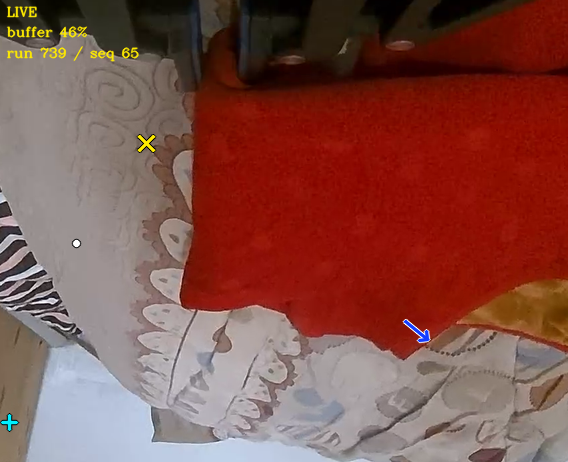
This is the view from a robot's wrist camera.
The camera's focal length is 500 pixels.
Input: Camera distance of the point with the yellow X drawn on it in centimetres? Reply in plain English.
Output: 19.1 cm from the camera.
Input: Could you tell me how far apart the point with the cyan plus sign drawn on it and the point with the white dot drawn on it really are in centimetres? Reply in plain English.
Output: About 99.5 cm apart.
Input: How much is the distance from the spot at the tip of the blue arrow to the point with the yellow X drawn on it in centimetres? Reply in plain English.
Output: About 17.1 cm apart.
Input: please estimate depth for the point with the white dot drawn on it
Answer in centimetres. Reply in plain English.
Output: 28.7 cm or so.
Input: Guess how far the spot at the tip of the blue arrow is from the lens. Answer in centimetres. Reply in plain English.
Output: Roughly 25.2 cm from the viewpoint.
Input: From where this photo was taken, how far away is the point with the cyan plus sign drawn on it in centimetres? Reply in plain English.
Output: It's roughly 100.1 cm from the lens.
